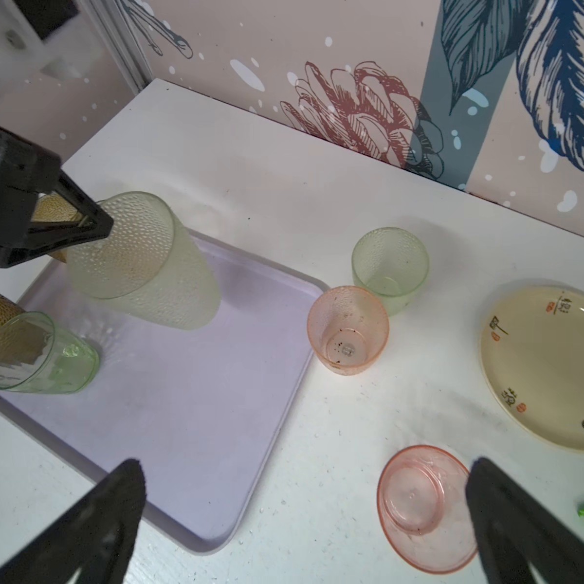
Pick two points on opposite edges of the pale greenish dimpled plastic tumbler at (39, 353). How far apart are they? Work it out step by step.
True size ≈ 7.5 cm
Edges: (38, 392), (42, 313)
Size in the image = sqrt((42 - 38)^2 + (392 - 313)^2) = 79 px
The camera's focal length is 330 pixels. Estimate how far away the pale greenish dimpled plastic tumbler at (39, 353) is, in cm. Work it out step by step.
Distance = focal length * true size / size in the image = 330 * 7.5 / 79 = 31.3 cm
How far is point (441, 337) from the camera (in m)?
0.359
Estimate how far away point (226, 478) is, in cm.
32.0
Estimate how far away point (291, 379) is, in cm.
35.5
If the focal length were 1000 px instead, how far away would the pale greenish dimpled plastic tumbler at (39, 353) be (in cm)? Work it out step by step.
Distance = focal length * true size / size in the image = 1000 * 7.5 / 79 = 94.9 cm
